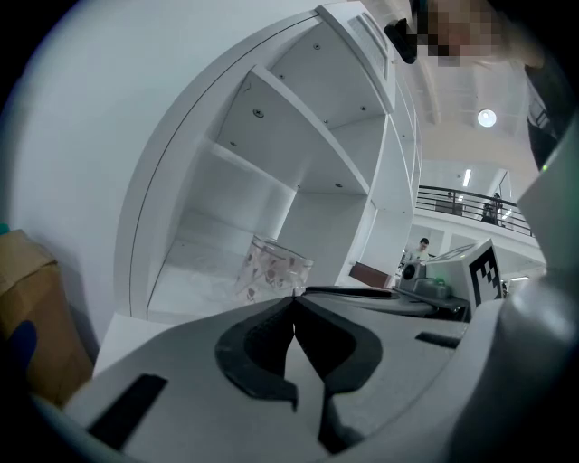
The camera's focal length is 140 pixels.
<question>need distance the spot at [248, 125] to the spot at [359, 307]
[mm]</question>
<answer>250 mm.</answer>
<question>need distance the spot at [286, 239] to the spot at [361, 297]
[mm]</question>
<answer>290 mm.</answer>
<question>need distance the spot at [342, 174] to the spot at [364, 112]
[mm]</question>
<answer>252 mm.</answer>
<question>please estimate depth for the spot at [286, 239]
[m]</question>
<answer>0.377 m.</answer>
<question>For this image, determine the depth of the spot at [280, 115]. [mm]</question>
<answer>131 mm.</answer>
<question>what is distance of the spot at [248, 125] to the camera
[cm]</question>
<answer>16.5 cm.</answer>
